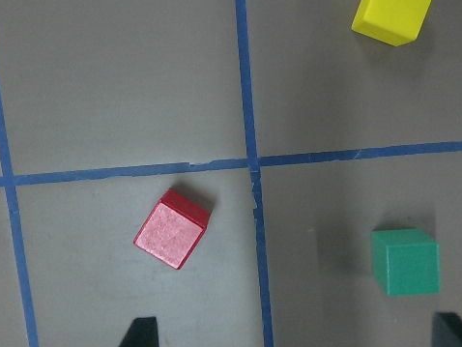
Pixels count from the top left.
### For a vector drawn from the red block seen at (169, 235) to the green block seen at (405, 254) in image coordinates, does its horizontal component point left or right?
right

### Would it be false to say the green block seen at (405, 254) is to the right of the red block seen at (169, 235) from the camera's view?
no

